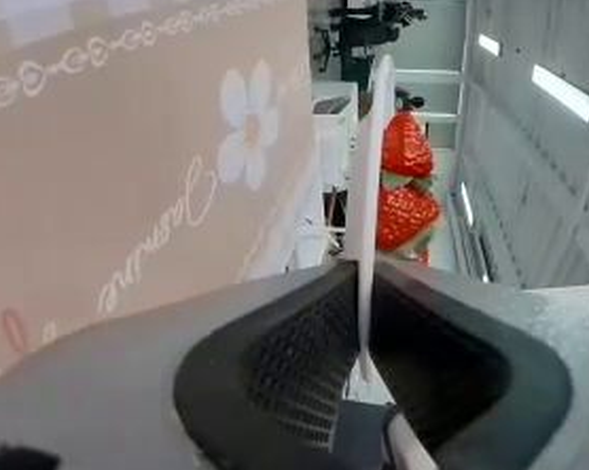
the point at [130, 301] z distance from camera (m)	0.260
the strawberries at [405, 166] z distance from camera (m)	0.139
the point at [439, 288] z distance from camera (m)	0.088
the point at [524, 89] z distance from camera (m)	3.111
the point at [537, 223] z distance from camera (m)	3.238
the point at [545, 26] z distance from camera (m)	2.257
